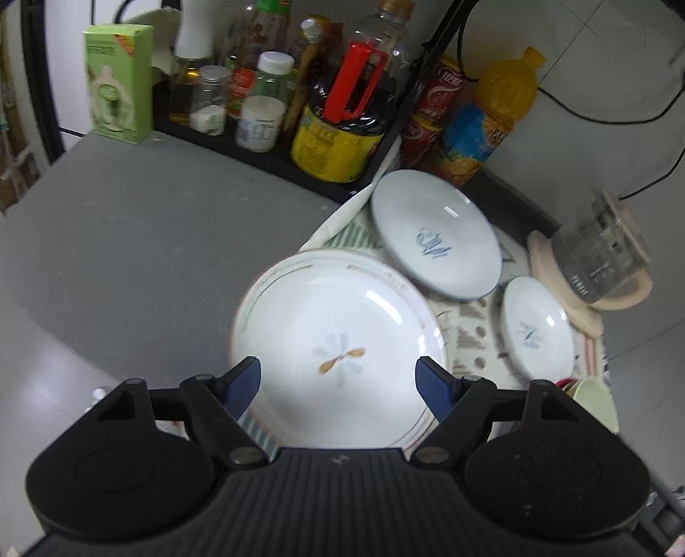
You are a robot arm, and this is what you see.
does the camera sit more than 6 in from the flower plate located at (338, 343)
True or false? True
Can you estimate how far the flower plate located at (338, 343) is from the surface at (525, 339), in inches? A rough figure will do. Around 11 in, point to point.
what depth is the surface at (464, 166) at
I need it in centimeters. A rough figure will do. Its depth is about 41 cm.
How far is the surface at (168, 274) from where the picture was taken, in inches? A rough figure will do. It's roughly 11 in from the lens.
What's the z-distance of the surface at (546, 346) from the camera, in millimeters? Roughly 395 mm.
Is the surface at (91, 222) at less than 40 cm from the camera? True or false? True
